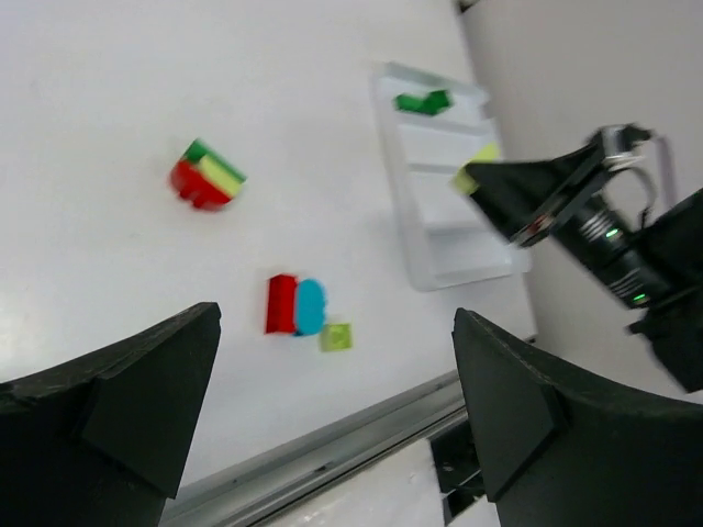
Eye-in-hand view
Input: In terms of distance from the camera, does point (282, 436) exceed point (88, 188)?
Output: Yep
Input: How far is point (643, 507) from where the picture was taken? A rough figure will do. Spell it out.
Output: Fifty-seven millimetres
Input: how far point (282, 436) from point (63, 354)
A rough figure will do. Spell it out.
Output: Two hundred twenty-six millimetres
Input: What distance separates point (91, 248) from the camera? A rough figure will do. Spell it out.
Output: Three hundred eighty-two millimetres
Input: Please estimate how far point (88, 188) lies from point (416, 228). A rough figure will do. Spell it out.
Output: Three hundred ninety-seven millimetres
